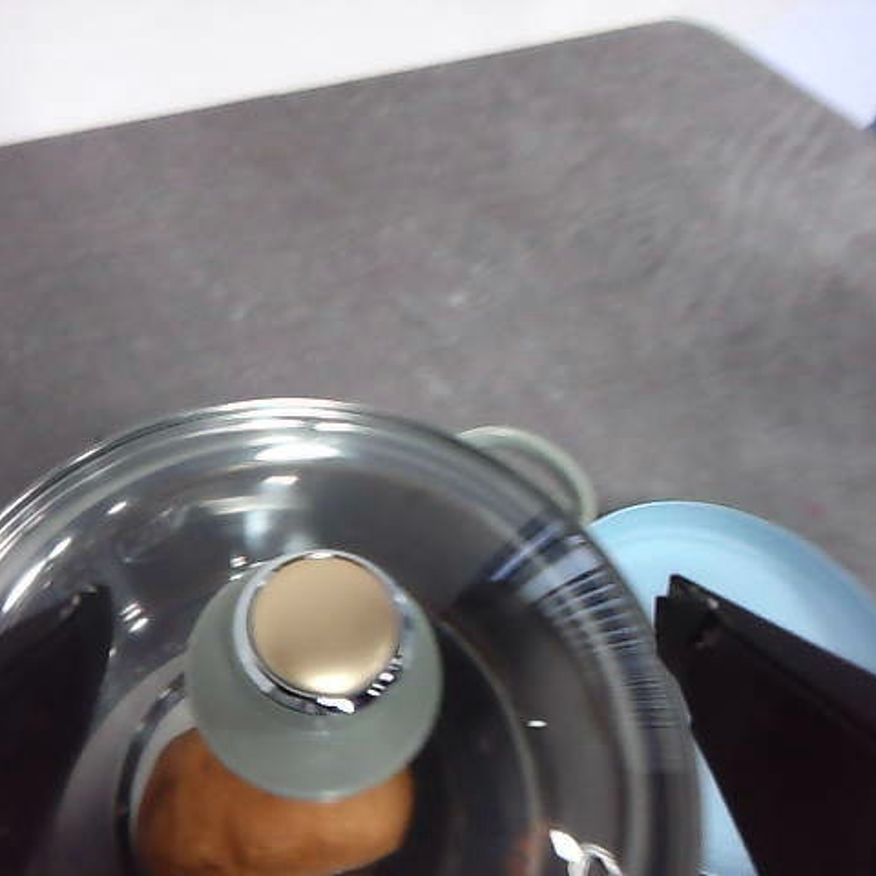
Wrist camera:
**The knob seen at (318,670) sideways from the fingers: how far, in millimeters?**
About 18mm left.

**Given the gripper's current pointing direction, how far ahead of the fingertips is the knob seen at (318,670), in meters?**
Approximately 0.062m.

